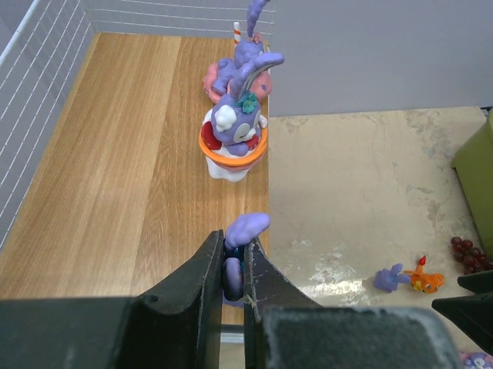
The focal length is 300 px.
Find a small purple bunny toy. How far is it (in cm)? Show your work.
Pixel: (387, 280)
Endpoints: (387, 269), (396, 289)
Apparent size = sqrt((396 - 387)**2 + (289 - 269)**2) = 22 px
Physical size ~ 4.3 cm
Depth = focal length * physical size / apparent size = 300 * 4.3 / 22 = 58.6 cm
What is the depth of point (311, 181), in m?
0.731
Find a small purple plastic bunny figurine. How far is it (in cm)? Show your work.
Pixel: (236, 117)
Endpoints: (229, 153), (255, 56)
Apparent size = sqrt((255 - 229)**2 + (153 - 56)**2) = 100 px
Physical size ~ 6.5 cm
Depth = focal length * physical size / apparent size = 300 * 6.5 / 100 = 19.5 cm
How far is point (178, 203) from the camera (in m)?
0.233
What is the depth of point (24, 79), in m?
0.228
